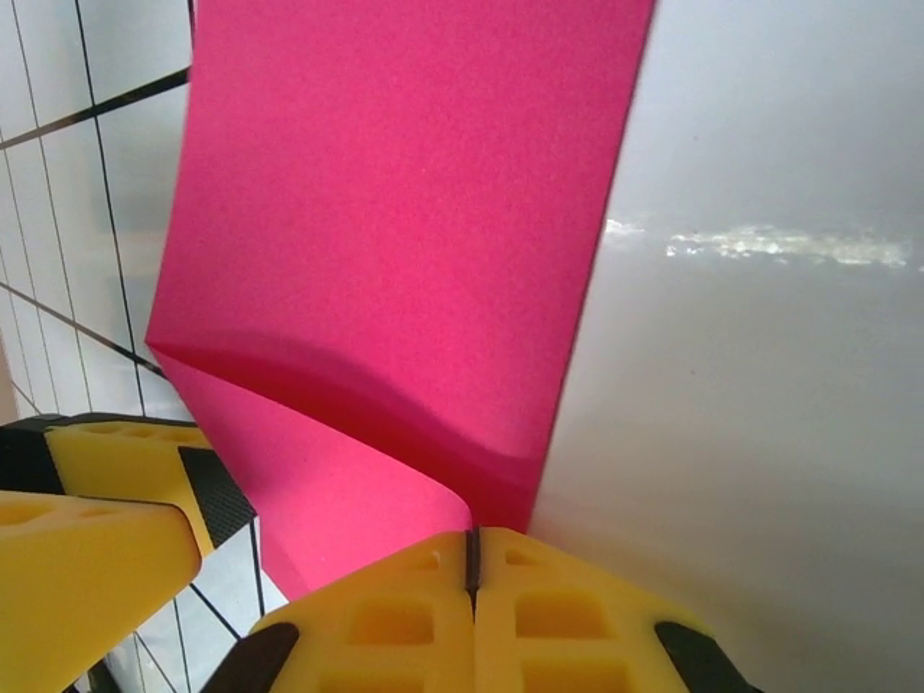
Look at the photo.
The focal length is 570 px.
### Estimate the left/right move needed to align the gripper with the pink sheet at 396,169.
Left 0.6 inches

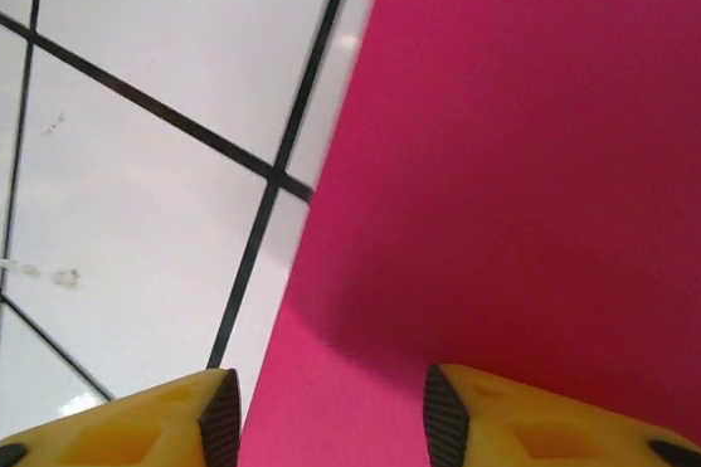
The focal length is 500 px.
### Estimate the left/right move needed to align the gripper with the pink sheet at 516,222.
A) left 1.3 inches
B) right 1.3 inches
B)

